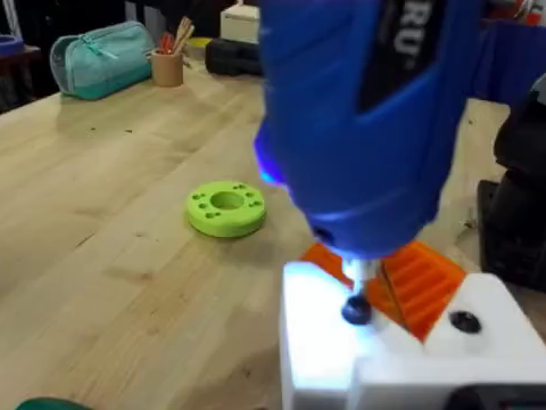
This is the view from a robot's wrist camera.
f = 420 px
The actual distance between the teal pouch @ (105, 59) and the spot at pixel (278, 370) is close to 61.6 centimetres.
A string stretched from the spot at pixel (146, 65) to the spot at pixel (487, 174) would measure 62.3 centimetres.
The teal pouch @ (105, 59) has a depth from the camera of 70.9 centimetres.
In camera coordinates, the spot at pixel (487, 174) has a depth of 59.4 centimetres.
